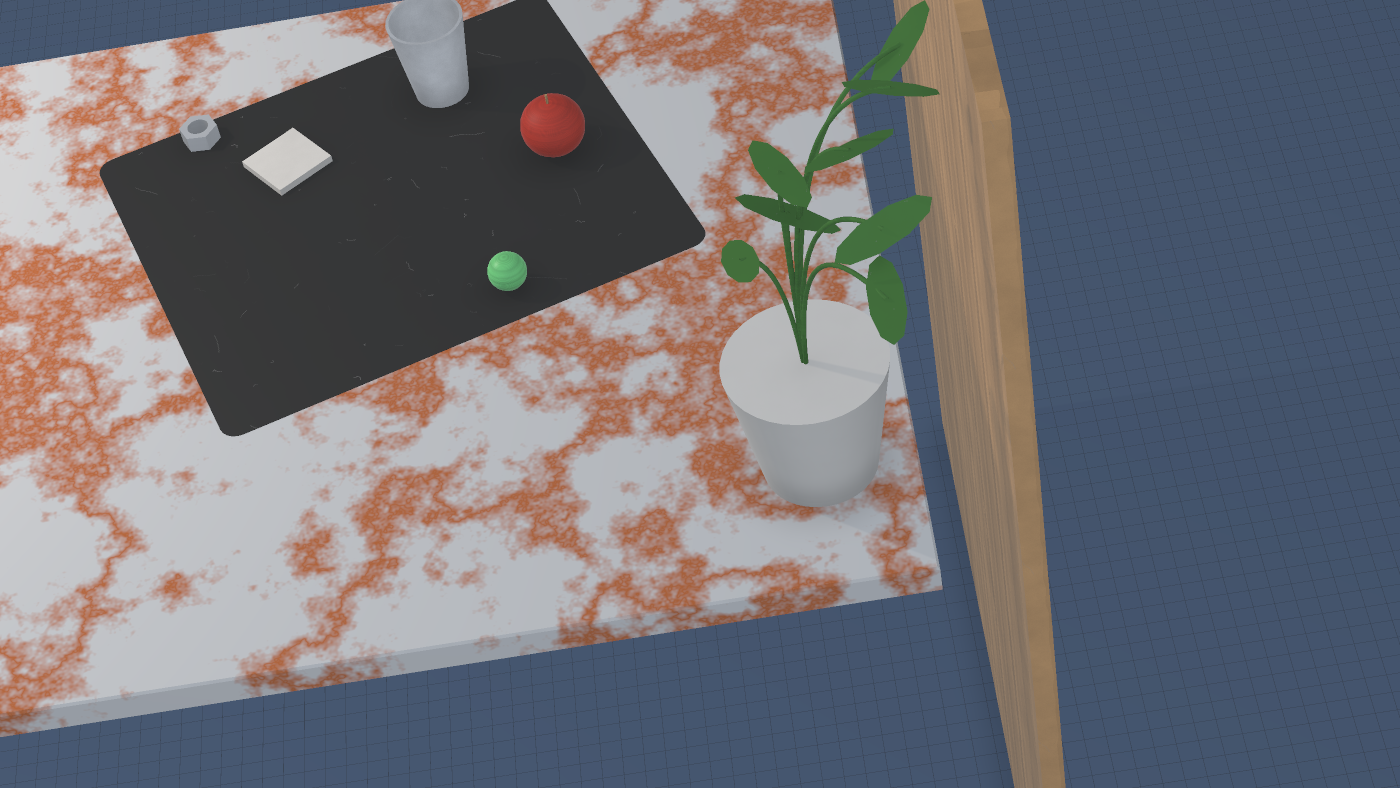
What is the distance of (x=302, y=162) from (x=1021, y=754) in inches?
35.27

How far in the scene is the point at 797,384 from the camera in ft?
7.89

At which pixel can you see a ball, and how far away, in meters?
[507,271], 2.675 meters

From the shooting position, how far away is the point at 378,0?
4.23 m

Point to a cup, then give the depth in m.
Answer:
(431,49), 2.819 m

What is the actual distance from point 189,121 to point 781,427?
81.0 cm

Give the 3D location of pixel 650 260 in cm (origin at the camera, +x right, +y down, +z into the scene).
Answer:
(-4.5, -12.0, 270.3)

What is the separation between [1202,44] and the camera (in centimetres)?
393.1

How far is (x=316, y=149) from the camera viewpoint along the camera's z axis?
2.86 meters

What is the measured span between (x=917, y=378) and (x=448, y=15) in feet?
3.12

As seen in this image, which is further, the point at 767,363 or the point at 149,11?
the point at 149,11

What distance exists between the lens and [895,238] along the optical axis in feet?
7.25

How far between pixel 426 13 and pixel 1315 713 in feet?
3.93

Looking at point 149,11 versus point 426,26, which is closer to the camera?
point 426,26

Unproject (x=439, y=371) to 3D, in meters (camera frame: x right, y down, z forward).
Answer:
(-0.229, -0.020, 2.645)

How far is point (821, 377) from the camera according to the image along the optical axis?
240.6cm

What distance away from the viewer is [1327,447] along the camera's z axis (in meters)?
3.44

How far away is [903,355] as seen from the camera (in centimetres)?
362.7

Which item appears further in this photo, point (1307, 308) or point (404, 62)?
point (1307, 308)
